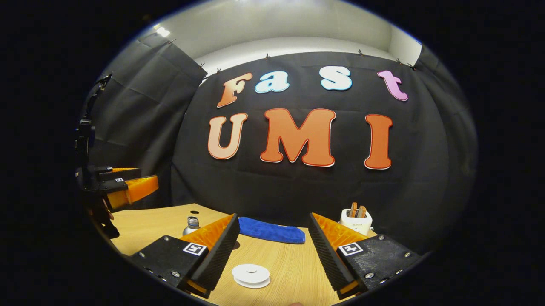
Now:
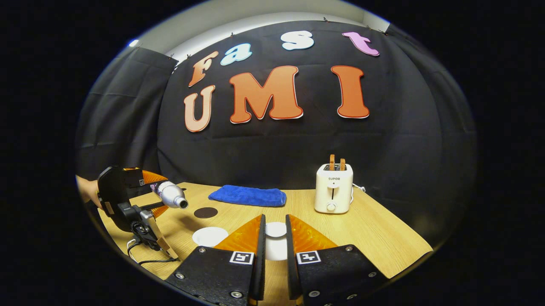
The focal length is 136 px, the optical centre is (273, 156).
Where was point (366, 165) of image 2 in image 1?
[379, 209]
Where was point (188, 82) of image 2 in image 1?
[217, 102]
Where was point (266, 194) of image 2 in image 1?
[286, 232]
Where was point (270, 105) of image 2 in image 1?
[304, 150]
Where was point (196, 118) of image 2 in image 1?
[222, 145]
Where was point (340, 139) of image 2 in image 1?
[362, 188]
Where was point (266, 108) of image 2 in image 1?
[300, 152]
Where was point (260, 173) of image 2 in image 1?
[281, 211]
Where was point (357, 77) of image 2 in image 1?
[386, 128]
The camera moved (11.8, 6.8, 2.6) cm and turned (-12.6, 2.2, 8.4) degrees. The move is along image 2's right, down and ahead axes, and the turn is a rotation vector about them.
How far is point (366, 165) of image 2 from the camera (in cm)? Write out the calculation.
Match in image 1: (379, 209)
Lens distortion: too large to triangulate
Depth ≈ 50.6 cm
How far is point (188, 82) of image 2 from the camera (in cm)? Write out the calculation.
Match in image 1: (217, 102)
Lens distortion: too large to triangulate
Depth ≈ 78.1 cm
